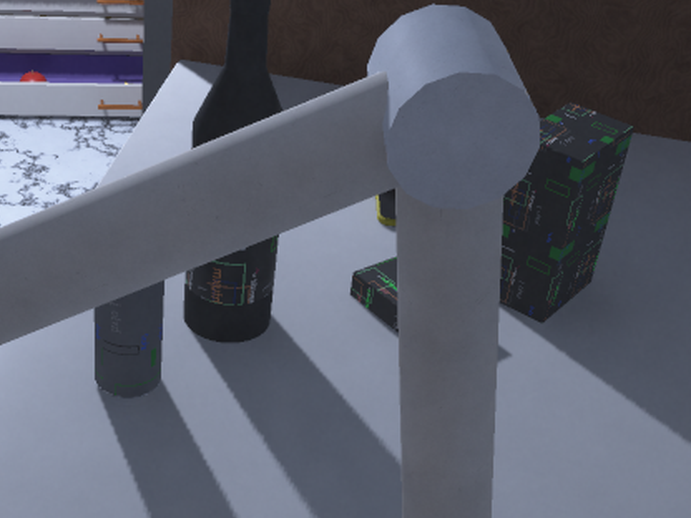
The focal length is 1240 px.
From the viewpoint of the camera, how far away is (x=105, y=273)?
426 millimetres

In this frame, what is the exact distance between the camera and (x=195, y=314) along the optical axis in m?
1.04

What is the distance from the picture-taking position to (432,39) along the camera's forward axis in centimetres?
42.5

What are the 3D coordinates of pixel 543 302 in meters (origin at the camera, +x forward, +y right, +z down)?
(1.108, 0.176, 0.039)

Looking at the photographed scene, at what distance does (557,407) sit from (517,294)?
0.14 m

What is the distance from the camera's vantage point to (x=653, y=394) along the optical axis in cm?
105.1

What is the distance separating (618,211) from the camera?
130.5 cm

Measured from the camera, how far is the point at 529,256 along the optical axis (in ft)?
3.60

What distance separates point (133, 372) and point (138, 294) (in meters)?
0.07

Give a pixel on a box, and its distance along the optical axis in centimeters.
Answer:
(560, 211), 106.0 centimeters

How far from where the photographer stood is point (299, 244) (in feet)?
3.88

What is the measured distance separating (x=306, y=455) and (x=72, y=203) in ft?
1.75

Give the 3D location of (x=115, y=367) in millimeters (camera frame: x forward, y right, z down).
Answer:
(945, -178, 84)

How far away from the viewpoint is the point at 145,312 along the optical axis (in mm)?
921
